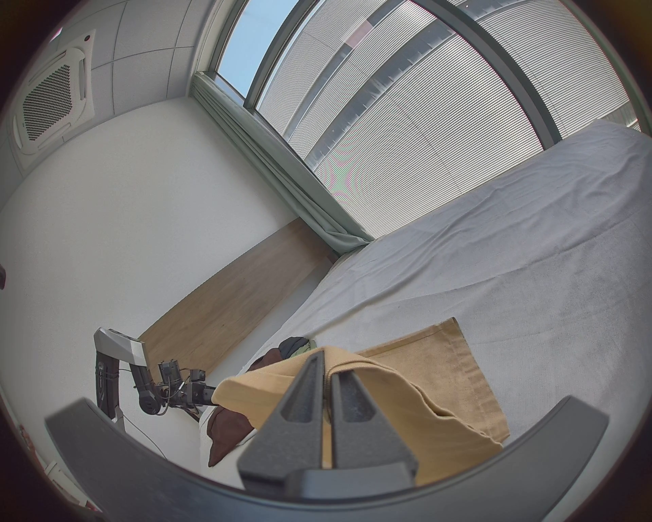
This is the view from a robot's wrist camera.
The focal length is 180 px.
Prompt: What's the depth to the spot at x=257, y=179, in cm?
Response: 136.3 cm

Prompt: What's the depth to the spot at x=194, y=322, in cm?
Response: 77.7 cm

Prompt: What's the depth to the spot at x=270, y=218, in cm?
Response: 131.4 cm

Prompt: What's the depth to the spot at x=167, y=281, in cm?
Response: 78.4 cm

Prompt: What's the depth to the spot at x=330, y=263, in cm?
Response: 145.4 cm

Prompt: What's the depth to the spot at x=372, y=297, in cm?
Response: 55.4 cm

